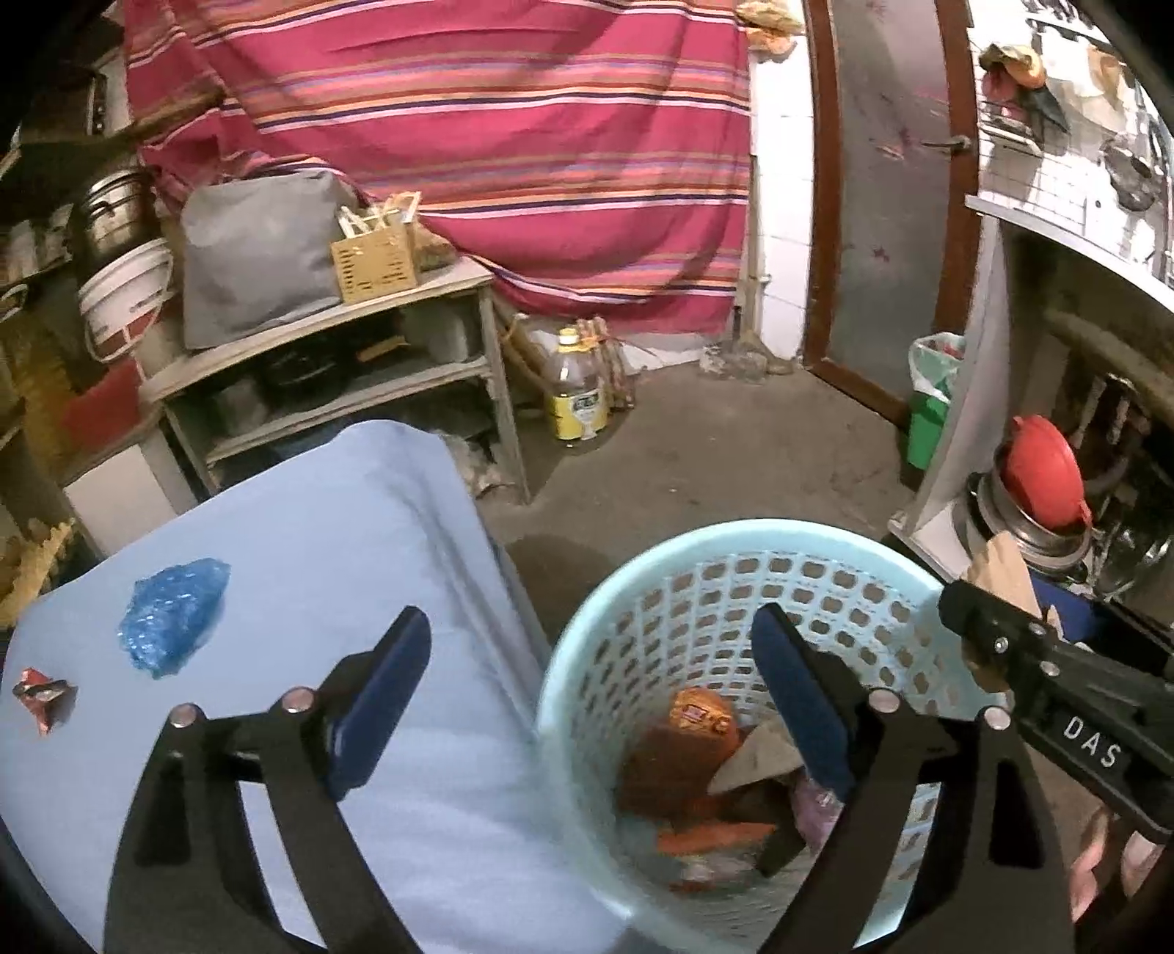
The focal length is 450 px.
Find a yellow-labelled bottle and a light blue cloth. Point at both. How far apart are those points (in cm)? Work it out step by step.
Yellow-labelled bottle: at (577, 402), depth ≈ 117.7 cm
Light blue cloth: at (360, 528), depth ≈ 32.0 cm
Gap across the image ≈ 28.7 cm
Depth gap = 117.7 − 32.0 = 85.7 cm
Distance = √(gap across the image² + depth gap²) = √(28.7² + 85.7²) = 90.4 cm
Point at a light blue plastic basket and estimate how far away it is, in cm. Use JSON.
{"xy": [666, 624], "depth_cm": 28.4}
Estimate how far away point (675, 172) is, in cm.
113.8
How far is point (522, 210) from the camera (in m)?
1.069
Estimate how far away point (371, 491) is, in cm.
35.3
